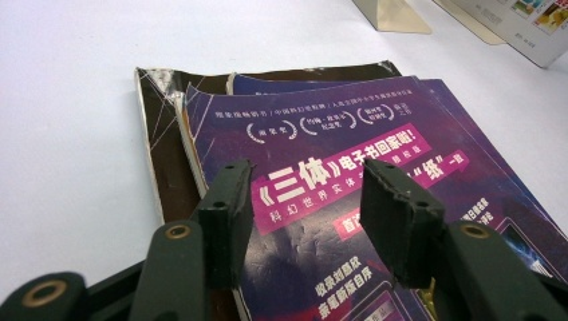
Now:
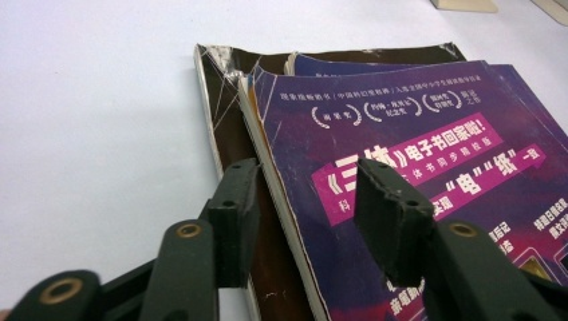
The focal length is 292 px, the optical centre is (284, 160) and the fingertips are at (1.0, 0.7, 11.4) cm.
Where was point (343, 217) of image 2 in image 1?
[273, 227]
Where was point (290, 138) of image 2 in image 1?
[222, 154]
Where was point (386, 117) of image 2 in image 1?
[321, 130]
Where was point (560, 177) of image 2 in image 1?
[482, 178]
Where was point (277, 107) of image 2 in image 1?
[211, 125]
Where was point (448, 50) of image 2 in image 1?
[385, 67]
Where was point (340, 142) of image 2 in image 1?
[275, 156]
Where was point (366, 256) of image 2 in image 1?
[296, 263]
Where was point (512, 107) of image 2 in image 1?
[440, 117]
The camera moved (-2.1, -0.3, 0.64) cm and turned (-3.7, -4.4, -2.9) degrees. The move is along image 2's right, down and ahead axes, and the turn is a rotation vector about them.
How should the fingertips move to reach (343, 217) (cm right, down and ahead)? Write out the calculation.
Same point in image 1: (273, 227)
Lens distortion: small
Without the rotation = (273, 227) rotated by (3.7, 4.4, 2.9) degrees = (293, 207)
Disparity in x = 293 − 343 = -50 px
Pixels from centre = 293 − 284 = 9 px
Depth = (focal length × move right − pixels from centre × move ahead) / disparity = (292 × (-2.1) − 9 × 0.64) / (-50) = (-613.2 − 5.76) / (-50) = -618.96 / (-50) = 12.4 cm
Right of the camera = (x − centre x) × depth / focal length = (343 − 284) × 12.4 / 292 = 2.5 cm
Down from the camera = (y − centre y) × depth / focal length = (217 − 160) × 12.4 / 292 = 2.4 cm
Offset = (right, down, depth) − fingertips = (2.5, 2.4, 12.4) − (1.0, 0.7, 11.4) = (1.5, 1.7, 1.0) cm
Between the fingers? no
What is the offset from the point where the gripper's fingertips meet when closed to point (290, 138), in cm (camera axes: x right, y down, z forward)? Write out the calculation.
Same point in image 1: (222, 154)
Lens distortion: small
Without the rotation = (222, 154) rotated by (3.7, 4.4, 2.9) degrees = (246, 133)
Disparity in x = 246 − 290 = -44 px
Pixels from centre = 246 − 284 = -38 px
Depth = (focal length × move right − pixels from centre × move ahead) / disparity = (292 × (-2.1) − (-38) × 0.64) / (-44) = (-613.2 − (-24.32)) / (-44) = -588.88 / (-44) = 13.4 cm
Right of the camera = (x − centre x) × depth / focal length = (290 − 284) × 13.4 / 292 = 0.3 cm
Down from the camera = (y − centre y) × depth / focal length = (138 − 160) × 13.4 / 292 = -1.0 cm
Offset = (right, down, depth) − fingertips = (0.3, -1.0, 13.4) − (1.0, 0.7, 11.4) = (-0.7, -1.7, 2.0) cm
Between the fingers? no
